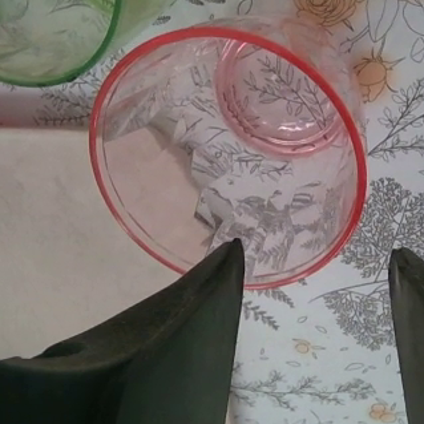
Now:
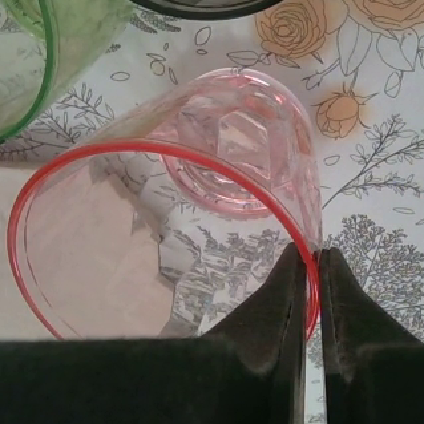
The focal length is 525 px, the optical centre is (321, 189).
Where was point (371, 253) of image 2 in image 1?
[398, 216]
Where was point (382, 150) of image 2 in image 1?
[408, 114]
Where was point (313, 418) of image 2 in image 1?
[341, 387]
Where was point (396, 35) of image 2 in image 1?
[421, 2]
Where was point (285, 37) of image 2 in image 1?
[319, 7]
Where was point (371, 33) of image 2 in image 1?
[398, 1]
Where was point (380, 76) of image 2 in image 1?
[406, 41]
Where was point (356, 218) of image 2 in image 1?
[384, 181]
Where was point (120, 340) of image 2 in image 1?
on the gripper
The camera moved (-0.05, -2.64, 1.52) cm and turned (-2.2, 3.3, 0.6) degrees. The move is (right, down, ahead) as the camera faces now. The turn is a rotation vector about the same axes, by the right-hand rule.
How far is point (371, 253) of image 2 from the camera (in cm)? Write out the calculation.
Same point in image 1: (398, 216)
Lens distortion: small
With the camera's turn undone = (398, 216) rotated by (2.2, -3.3, -0.6) degrees = (367, 195)
Parallax in y = 195 − 253 = -58 px
Pixels from centre = 195 − 189 = 6 px
Depth = (focal length × move down − pixels from centre × move ahead) / parallax = (525 × (-2.64) − 6 × 1.52) / (-58) = (-1386 − 9.12) / (-58) = -1395.12 / (-58) = 24.1 cm
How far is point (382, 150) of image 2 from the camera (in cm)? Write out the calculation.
Same point in image 1: (408, 114)
Lens distortion: small
With the camera's turn undone = (408, 114) rotated by (2.2, -3.3, -0.6) degrees = (377, 93)
Parallax in y = 93 − 150 = -57 px
Pixels from centre = 93 − 189 = -96 px
Depth = (focal length × move down − pixels from centre × move ahead) / parallax = (525 × (-2.64) − (-96) × 1.52) / (-57) = (-1386 − (-145.92)) / (-57) = -1240.08 / (-57) = 21.8 cm
